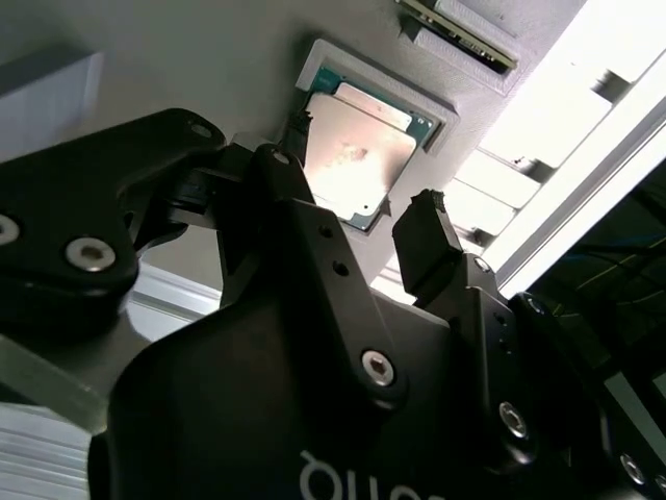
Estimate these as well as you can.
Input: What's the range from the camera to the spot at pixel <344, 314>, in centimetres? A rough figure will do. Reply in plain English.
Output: The camera is separated from the spot at pixel <344, 314> by 7 cm.
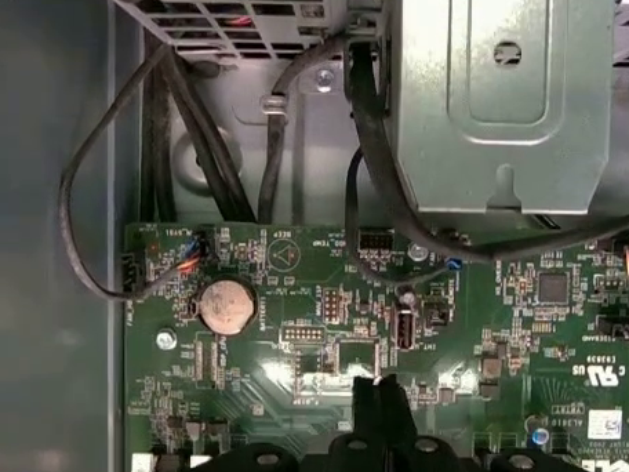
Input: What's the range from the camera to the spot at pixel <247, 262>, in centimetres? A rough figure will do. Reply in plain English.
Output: The camera is separated from the spot at pixel <247, 262> by 21 cm.
